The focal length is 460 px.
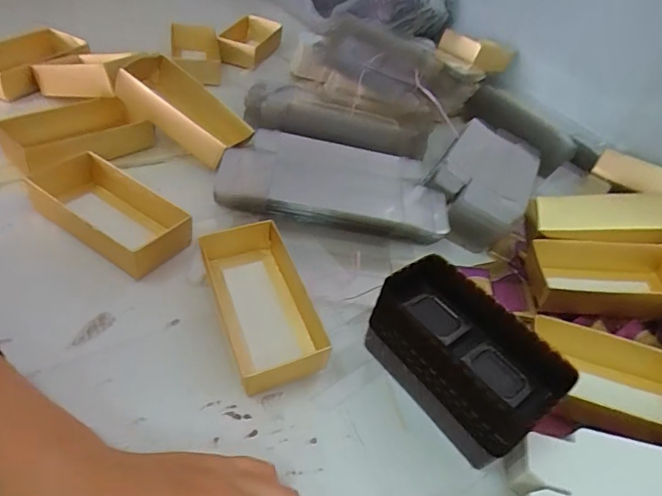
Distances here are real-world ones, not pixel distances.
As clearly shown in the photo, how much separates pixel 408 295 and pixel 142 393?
0.582 feet

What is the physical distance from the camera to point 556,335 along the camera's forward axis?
0.33 metres

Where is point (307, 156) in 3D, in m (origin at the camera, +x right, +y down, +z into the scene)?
(-0.022, -0.084, 0.419)

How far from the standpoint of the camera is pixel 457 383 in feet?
0.86

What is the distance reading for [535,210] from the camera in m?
0.39

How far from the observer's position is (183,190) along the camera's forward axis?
16.43 inches

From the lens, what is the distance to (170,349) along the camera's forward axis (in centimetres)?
30.4

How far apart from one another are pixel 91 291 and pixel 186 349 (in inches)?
3.22

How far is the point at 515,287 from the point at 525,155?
185 millimetres

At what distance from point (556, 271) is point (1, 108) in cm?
56.1

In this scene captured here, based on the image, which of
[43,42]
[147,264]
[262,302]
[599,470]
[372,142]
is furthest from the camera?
[43,42]

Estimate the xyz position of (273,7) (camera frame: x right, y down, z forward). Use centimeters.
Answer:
(-11.6, -48.3, 92.1)

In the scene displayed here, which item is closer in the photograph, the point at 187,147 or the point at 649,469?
the point at 649,469

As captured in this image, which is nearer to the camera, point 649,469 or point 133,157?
point 649,469

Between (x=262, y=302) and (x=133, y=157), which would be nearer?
(x=262, y=302)

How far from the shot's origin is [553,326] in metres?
0.33

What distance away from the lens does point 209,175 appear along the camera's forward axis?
0.42 meters

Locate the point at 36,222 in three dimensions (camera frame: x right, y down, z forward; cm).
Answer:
(-22.8, -2.0, 35.5)

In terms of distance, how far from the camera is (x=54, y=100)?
1.554 ft

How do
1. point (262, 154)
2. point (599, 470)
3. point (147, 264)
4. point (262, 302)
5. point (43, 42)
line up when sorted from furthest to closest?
point (43, 42) > point (262, 154) > point (262, 302) > point (147, 264) > point (599, 470)

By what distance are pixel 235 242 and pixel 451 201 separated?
208 millimetres

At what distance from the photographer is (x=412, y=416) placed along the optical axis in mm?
299

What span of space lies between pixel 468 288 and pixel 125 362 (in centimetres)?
22.6
